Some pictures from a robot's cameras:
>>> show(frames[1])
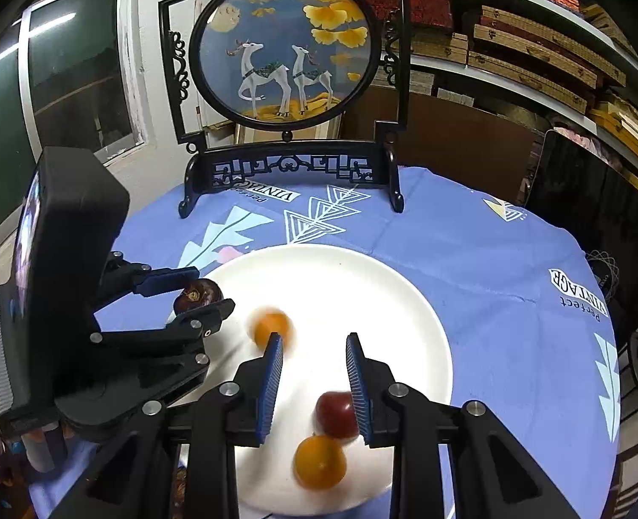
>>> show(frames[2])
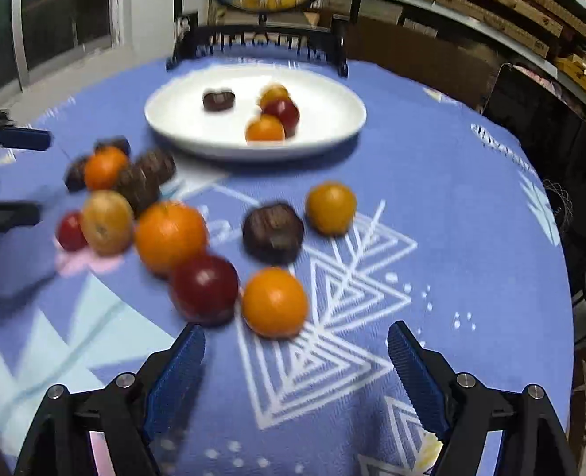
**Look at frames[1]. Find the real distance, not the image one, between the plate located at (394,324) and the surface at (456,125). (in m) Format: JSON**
{"value_m": 0.981}

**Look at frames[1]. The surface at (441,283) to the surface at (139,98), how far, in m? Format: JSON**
{"value_m": 1.444}

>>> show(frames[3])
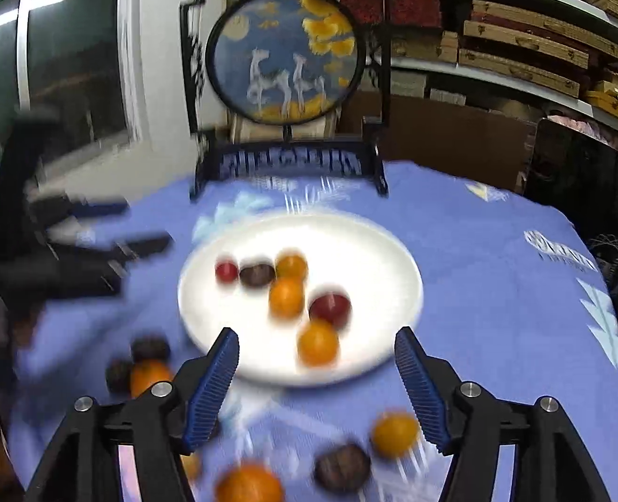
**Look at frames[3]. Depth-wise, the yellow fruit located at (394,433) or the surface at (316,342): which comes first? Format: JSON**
{"value": "yellow fruit located at (394,433)"}

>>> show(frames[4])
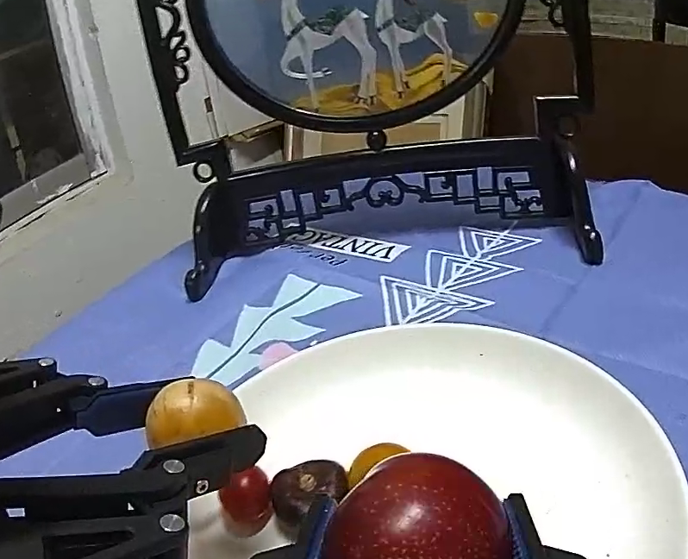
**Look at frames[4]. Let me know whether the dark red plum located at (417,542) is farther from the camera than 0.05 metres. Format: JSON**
{"value": true}

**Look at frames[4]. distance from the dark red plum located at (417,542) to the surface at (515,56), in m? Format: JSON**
{"value_m": 1.229}

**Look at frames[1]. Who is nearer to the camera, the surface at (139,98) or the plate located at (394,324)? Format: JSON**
{"value": "plate located at (394,324)"}

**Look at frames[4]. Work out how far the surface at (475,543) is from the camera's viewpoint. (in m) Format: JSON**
{"value_m": 0.083}

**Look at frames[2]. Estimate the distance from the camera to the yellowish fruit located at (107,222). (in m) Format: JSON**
{"value_m": 0.146}

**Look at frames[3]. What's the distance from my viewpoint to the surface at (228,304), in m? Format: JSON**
{"value_m": 0.300}

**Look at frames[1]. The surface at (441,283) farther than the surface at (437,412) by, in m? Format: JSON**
{"value_m": 0.227}

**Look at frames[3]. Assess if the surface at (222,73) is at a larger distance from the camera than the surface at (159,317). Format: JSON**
{"value": true}

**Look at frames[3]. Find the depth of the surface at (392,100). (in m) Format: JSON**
{"value_m": 1.099}

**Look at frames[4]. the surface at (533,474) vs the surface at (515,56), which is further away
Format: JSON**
{"value": "surface at (515,56)"}

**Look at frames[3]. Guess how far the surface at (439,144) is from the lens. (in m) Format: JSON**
{"value_m": 1.066}

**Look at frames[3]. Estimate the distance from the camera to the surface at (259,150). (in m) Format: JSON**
{"value_m": 0.566}

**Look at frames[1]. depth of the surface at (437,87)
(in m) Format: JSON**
{"value_m": 0.847}

